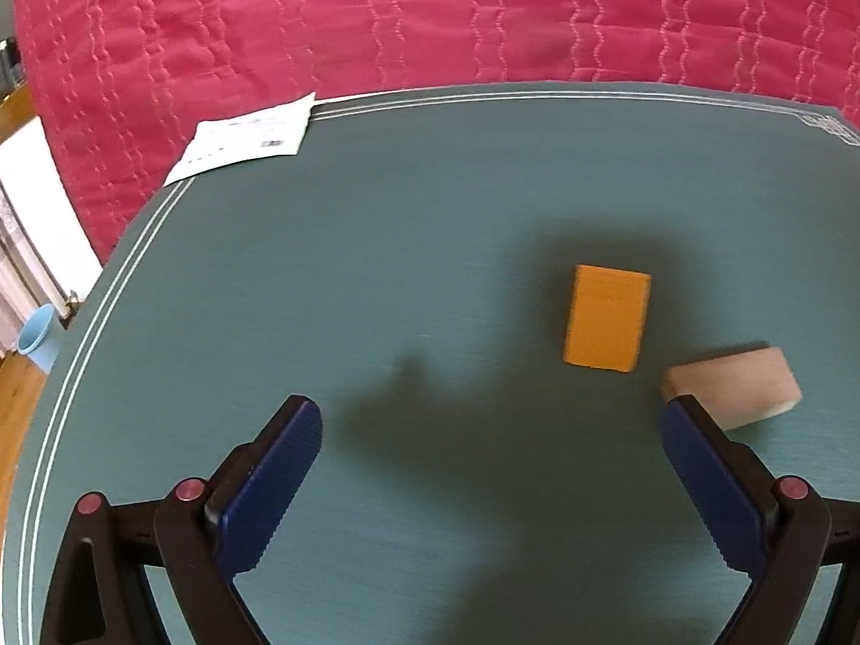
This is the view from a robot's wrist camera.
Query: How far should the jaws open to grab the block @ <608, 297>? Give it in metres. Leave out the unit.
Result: 0.032
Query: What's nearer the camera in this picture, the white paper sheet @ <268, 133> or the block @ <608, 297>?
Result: block
